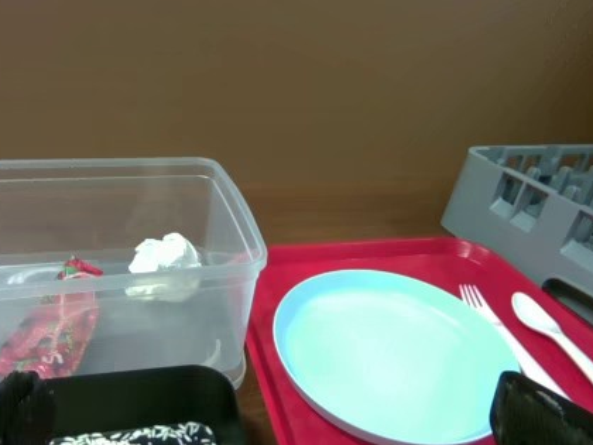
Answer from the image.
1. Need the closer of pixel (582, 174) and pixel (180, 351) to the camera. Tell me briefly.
That's pixel (180, 351).
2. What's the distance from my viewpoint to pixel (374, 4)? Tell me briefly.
That's 23.1 inches.
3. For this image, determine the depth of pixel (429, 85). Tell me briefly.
It's roughly 26.3 inches from the lens.
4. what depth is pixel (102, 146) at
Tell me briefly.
That's 21.7 inches.
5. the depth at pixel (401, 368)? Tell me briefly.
The depth is 13.7 inches.
